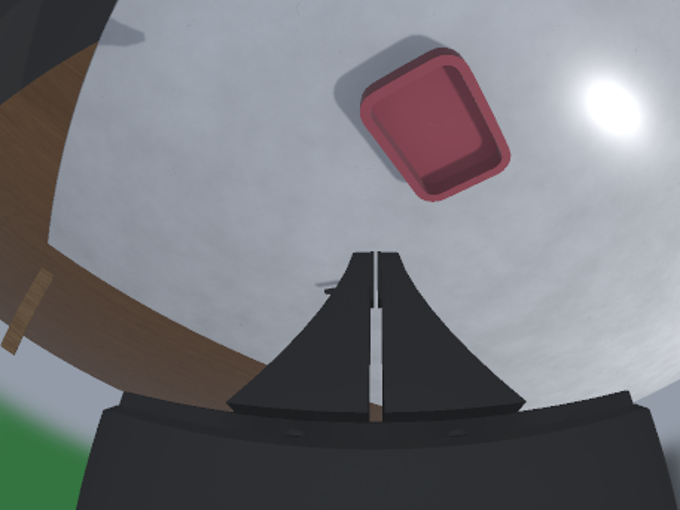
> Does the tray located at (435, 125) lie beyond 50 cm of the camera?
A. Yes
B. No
B
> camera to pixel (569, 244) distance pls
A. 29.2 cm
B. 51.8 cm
A
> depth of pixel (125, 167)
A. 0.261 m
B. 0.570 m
A
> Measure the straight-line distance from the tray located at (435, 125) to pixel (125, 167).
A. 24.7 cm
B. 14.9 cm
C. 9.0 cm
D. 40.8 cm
A
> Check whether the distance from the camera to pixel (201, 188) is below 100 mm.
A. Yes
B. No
B
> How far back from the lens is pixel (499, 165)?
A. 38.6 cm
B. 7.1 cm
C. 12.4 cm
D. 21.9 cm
D
